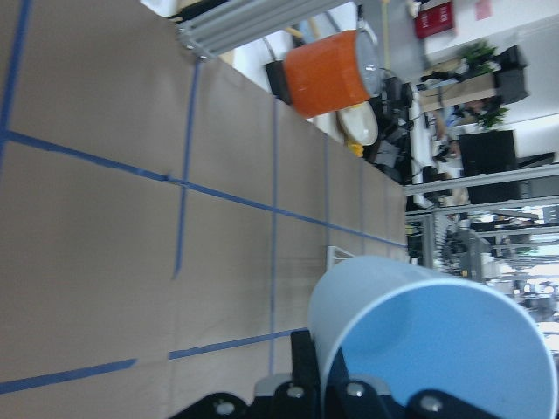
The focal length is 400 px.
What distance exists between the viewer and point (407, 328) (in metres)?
0.196

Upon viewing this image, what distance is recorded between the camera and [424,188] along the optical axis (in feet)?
5.213

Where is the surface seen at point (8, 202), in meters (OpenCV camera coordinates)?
(-0.266, -0.009, 0.393)

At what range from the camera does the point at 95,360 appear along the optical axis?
17.79 inches

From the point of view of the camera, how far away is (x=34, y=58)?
429mm

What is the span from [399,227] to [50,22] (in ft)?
4.353

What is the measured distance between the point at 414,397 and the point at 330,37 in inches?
39.52

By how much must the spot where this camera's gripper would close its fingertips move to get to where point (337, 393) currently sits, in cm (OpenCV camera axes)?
(0.3, -0.7, -4.8)

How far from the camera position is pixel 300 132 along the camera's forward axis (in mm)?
928

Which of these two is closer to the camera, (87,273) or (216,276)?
(87,273)

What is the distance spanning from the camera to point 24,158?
41.0 centimetres

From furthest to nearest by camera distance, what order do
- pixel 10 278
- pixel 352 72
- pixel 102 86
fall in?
pixel 352 72, pixel 102 86, pixel 10 278

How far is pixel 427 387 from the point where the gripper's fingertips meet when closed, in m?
0.056

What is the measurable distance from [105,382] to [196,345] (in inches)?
5.86

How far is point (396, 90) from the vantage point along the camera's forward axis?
57.75 inches

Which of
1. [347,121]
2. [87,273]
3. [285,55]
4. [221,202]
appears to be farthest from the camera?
[347,121]

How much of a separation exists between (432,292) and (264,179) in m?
0.622

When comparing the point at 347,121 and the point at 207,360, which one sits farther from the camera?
the point at 347,121

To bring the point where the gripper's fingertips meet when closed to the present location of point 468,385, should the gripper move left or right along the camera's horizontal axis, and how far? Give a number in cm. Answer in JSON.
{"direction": "right", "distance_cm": 6.2}

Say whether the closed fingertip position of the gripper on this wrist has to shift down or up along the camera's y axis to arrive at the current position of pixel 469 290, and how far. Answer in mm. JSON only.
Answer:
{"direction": "up", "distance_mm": 27}

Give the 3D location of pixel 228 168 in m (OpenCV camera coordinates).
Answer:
(-0.091, -0.073, 0.690)

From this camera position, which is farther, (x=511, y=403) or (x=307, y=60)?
(x=307, y=60)

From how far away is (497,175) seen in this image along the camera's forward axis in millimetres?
1444

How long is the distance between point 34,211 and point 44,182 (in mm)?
33

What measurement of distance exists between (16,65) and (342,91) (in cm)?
71.9

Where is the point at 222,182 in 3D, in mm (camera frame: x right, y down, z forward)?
(-99, -48, 673)

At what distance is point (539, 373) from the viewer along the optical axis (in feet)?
0.448
